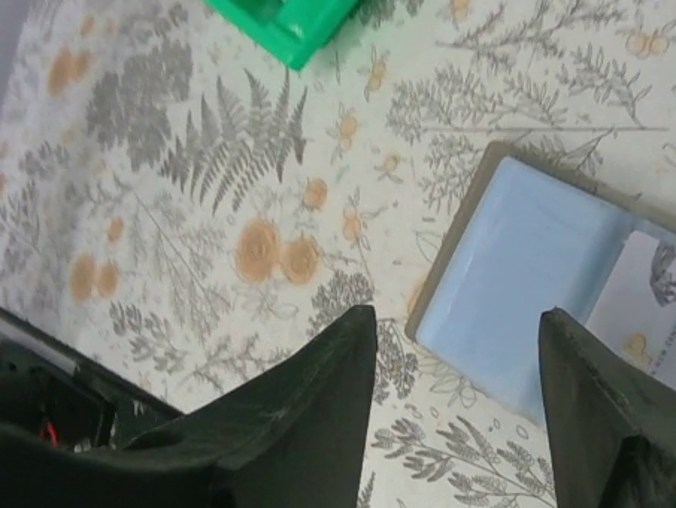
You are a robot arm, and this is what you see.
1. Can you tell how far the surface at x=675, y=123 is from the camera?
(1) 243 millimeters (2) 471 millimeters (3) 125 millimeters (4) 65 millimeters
1
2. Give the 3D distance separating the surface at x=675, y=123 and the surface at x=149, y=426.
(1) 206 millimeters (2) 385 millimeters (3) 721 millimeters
2
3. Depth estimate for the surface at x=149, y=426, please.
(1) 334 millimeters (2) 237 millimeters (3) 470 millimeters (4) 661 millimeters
3
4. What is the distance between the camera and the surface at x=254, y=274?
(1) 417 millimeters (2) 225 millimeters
1
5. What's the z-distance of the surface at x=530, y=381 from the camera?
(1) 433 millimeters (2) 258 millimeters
2
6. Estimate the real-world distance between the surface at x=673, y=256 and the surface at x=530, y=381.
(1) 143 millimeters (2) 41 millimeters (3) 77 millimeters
3
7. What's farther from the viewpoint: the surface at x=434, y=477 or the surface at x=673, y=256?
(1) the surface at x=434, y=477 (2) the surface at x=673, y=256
1
